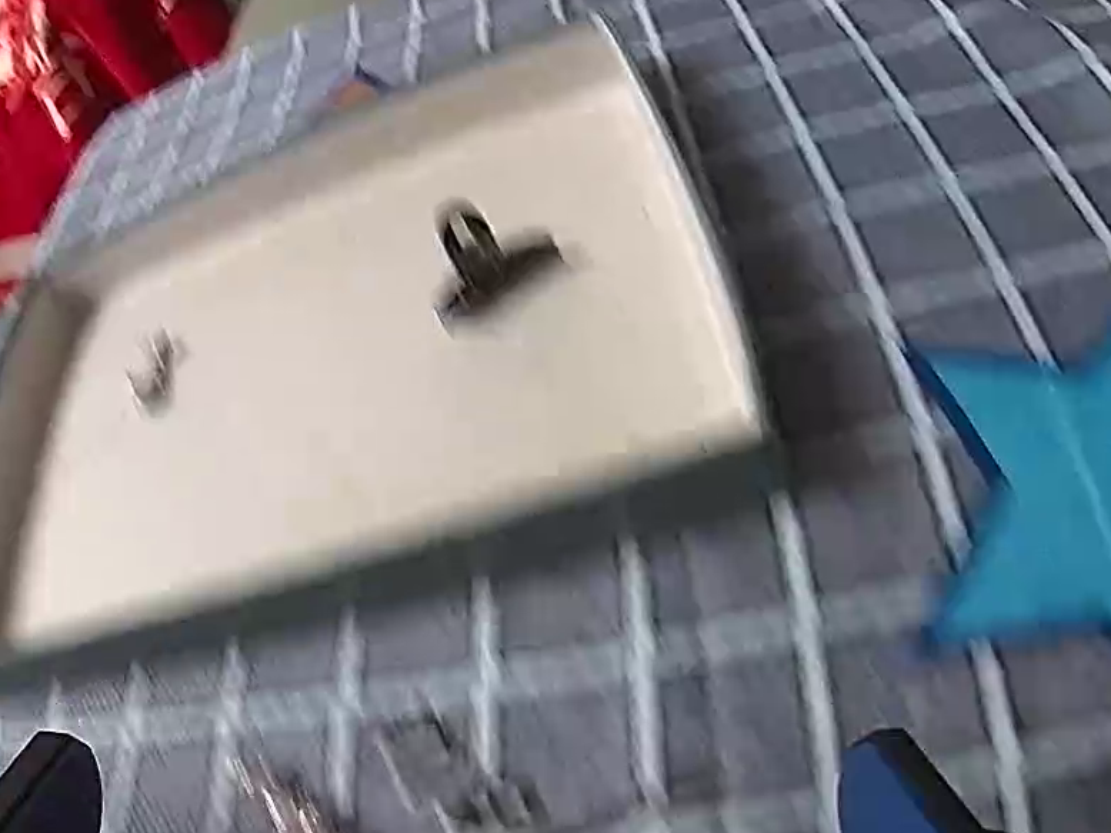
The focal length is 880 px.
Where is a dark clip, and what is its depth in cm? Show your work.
Pixel: (486, 266)
Edge pixels: (448, 207), (508, 295)
Apparent size = √((508 − 448)² + (295 − 207)²) = 107 px
Physical size ≈ 3.5 cm
Depth = focal length × physical size / apparent size = 880 × 3.5 / 107 = 28.8 cm
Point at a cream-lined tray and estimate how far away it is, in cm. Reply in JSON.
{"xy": [334, 435], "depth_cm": 27.8}
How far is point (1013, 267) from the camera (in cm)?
21.0
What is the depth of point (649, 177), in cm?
28.6
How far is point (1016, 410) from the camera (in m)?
0.19
